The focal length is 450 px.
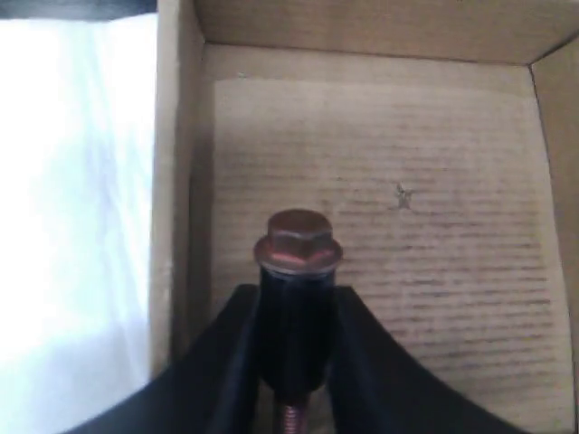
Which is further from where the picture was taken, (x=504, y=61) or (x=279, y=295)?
(x=504, y=61)

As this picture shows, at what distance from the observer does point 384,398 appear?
6.8cm

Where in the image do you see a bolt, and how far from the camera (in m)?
(298, 242), 0.098 m

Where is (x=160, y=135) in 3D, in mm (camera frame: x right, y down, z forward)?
(-33, -16, 113)

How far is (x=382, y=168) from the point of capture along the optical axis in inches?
6.49

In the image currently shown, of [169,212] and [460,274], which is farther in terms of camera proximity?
[460,274]

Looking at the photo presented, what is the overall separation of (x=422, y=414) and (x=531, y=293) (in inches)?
4.95

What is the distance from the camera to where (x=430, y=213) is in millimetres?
165

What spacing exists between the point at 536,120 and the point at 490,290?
71mm

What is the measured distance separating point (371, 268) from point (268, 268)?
6.6cm

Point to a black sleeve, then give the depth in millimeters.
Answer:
(294, 317), 101 millimeters

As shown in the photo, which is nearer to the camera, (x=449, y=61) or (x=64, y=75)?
(x=64, y=75)

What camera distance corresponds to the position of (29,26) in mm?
151

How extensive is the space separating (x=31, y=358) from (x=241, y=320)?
0.262 ft

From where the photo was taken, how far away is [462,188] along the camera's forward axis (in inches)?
6.69

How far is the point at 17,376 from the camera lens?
132 mm

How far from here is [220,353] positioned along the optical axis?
82 mm

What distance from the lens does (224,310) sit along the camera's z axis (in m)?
0.099

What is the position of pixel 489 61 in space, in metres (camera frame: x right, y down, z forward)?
(0.080, -0.055, 0.181)
